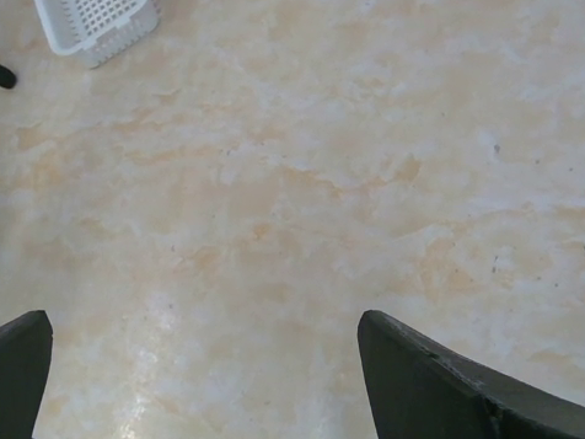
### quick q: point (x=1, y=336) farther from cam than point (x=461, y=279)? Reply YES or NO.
NO.

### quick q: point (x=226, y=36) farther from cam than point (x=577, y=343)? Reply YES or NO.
YES.

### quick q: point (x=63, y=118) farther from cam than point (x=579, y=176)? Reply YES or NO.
YES.

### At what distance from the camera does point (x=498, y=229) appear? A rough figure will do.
36 centimeters.

